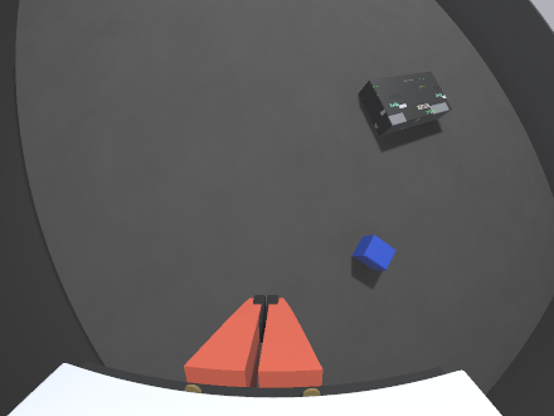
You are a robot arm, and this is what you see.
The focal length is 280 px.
the block near [374, 252] distance from lens:
278 millimeters
pixel [98, 201] distance from lens:
270 millimeters
the box near [403, 101] distance from lens:
312 millimeters
pixel [389, 154] distance from lens:
335 millimeters
pixel [346, 42] distance from lens:
357 millimeters
pixel [150, 212] distance from lens:
279 millimeters
